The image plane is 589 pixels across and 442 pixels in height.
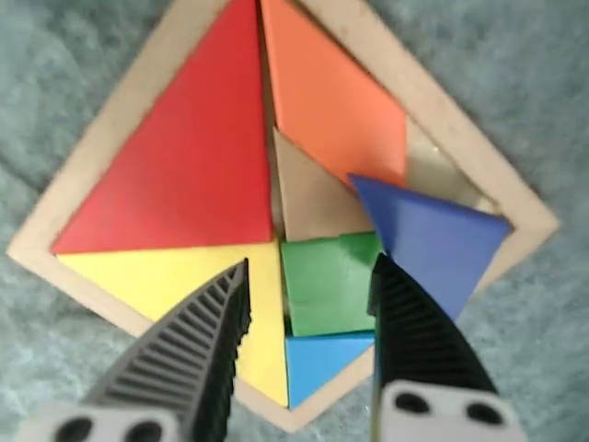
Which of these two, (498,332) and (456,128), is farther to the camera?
(498,332)

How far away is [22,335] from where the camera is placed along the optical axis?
0.138 metres

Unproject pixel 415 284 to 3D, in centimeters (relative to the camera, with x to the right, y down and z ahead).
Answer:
(3.2, 1.7, 10.4)

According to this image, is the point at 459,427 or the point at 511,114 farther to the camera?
the point at 511,114

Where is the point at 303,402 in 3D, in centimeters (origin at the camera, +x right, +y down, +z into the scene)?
(0.6, 6.5, 14.6)

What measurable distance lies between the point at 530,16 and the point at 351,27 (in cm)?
4.3

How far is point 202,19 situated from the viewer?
91 millimetres

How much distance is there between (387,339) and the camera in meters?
0.091

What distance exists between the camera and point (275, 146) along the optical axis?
4.19 inches

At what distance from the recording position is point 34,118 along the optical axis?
111 millimetres

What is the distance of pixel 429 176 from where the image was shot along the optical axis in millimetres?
114

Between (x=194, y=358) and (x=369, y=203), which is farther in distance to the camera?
(x=369, y=203)

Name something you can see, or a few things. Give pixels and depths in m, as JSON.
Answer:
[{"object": "green square", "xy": [327, 281], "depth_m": 0.123}]

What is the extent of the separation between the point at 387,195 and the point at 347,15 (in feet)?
0.145

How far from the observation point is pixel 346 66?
0.320 feet

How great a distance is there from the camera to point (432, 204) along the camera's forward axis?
0.111m

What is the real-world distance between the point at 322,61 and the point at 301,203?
3.6 cm

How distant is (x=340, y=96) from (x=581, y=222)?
8.4 centimetres
